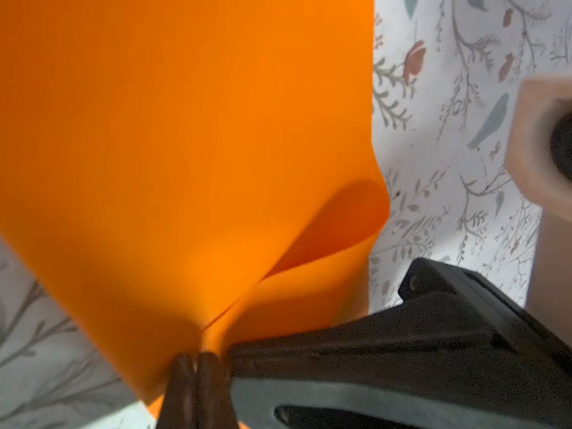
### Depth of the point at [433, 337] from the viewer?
about 0.11 meters

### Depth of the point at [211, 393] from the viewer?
about 0.08 meters

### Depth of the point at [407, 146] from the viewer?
about 0.14 meters

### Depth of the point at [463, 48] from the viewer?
about 0.13 meters

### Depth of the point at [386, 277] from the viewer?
about 0.18 meters

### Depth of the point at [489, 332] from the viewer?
about 0.12 meters

